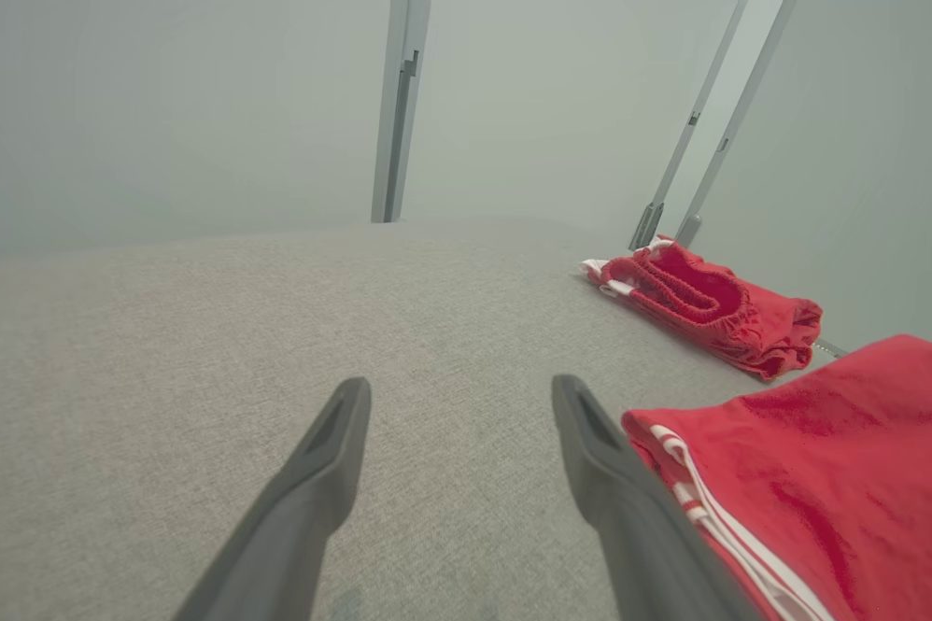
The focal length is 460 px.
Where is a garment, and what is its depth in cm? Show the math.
Location: (753, 325)
Edge pixels: (609, 261), (811, 350)
Apparent size = √((811 - 609)² + (350 - 261)²) = 221 px
True size ≈ 16.8 cm
Depth = focal length × true size / apparent size = 460 × 16.8 / 221 = 35.0 cm
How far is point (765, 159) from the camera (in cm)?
111.9
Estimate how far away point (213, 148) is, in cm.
55.4
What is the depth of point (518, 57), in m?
0.779
